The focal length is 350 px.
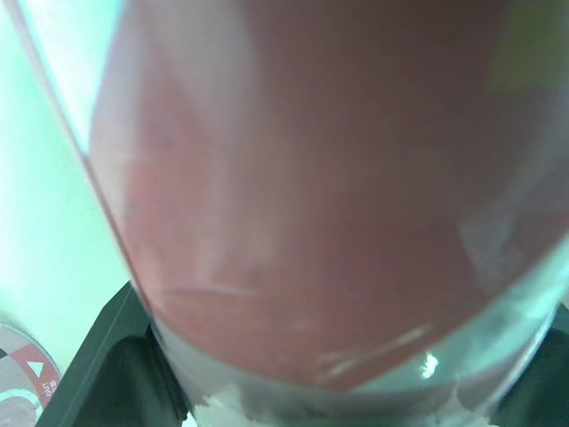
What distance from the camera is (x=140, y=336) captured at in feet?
0.216

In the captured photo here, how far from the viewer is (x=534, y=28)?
12.6cm

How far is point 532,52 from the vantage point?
12.8 centimetres

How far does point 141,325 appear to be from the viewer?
0.067 metres

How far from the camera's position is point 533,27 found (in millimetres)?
126

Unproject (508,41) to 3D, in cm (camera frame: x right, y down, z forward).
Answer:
(8.3, -6.4, 12.9)

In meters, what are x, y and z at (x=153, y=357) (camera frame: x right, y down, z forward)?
(-0.026, 0.029, 0.069)

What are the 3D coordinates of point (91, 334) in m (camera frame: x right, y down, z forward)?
(-0.037, 0.023, 0.066)

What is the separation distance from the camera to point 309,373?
0.084 m

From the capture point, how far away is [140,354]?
0.066 metres

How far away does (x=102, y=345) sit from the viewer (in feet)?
0.207

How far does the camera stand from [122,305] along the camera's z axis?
7.2cm
